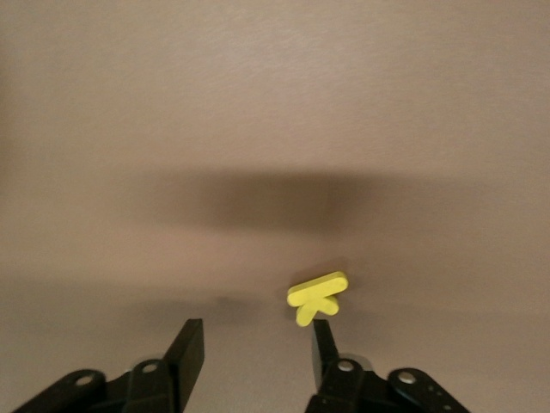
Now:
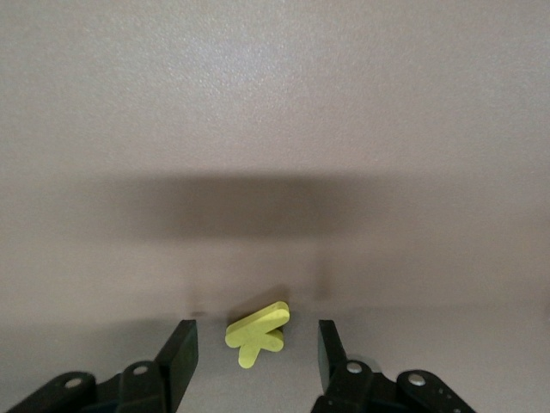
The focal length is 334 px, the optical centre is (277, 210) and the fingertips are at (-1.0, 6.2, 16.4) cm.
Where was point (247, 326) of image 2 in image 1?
[308, 289]
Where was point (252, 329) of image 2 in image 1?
[311, 293]
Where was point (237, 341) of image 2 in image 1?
[298, 301]
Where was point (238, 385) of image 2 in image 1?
[294, 340]
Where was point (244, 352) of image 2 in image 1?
[302, 311]
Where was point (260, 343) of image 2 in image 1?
[318, 306]
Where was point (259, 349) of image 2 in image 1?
[315, 311]
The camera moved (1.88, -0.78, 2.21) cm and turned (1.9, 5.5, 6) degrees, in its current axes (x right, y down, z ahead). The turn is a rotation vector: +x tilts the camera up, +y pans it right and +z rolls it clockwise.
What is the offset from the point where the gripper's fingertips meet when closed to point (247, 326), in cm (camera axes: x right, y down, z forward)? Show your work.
Same point in image 1: (308, 289)
Lens distortion: small
With the camera's turn undone = (308, 289) rotated by (-1.9, -5.5, -6) degrees = (285, 298)
Shift in x = 285 - 247 = 38 px
Pixels from centre = 285 - 277 = 8 px
Depth = (focal length * move right - pixels from centre * move ahead) / shift = (334 * 1.88 - 8 * 2.21) / 38 = (627.92 - 17.68) / 38 = 610.24 / 38 = 16.1 cm
Right of the camera = (x - centre x) * depth / focal length = (247 - 277) * 16.1 / 334 = -1.4 cm
Down from the camera = (y - centre y) * depth / focal length = (326 - 210) * 16.1 / 334 = 5.6 cm
Offset = (right, down, depth) - fingertips = (-1.4, 5.6, 16.1) - (-1.0, 6.2, 16.4) = (-0.4, -0.6, -0.3) cm
Between the fingers? yes
